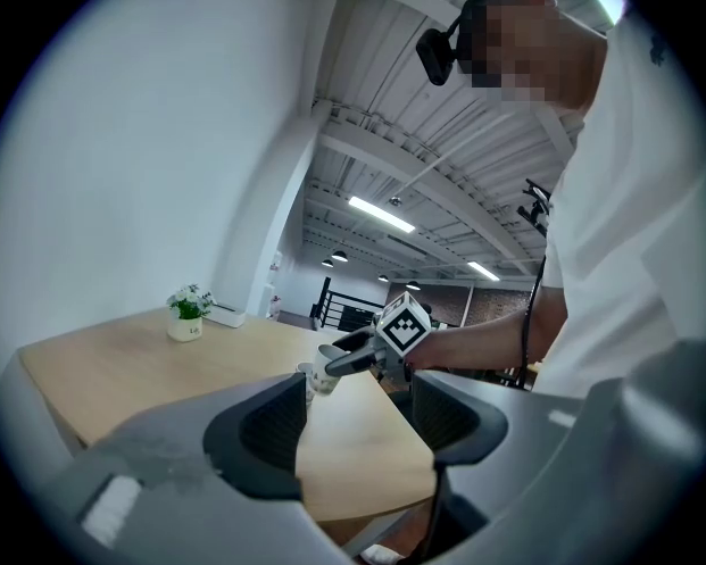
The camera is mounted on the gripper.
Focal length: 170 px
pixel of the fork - no fork in this image
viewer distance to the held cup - 28.3 cm
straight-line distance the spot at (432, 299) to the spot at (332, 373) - 546.1 cm
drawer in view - N
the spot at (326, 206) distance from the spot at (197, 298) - 347.3 cm
